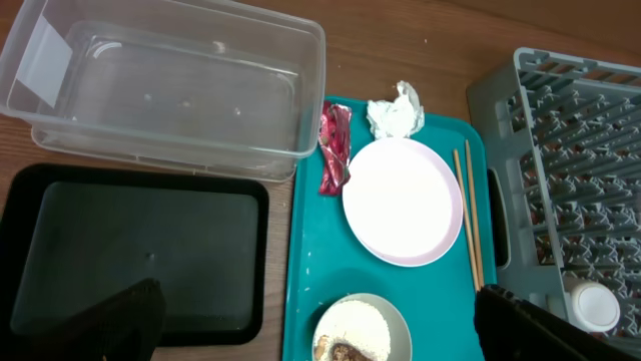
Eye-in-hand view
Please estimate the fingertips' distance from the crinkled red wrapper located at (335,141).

379 mm.

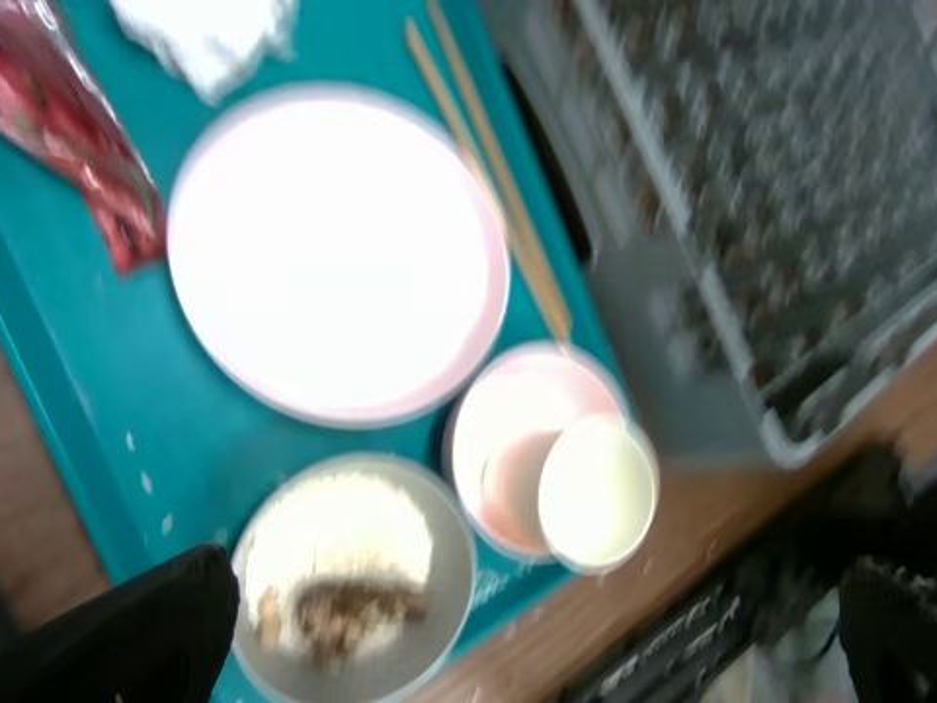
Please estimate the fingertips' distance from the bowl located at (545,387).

298 mm.

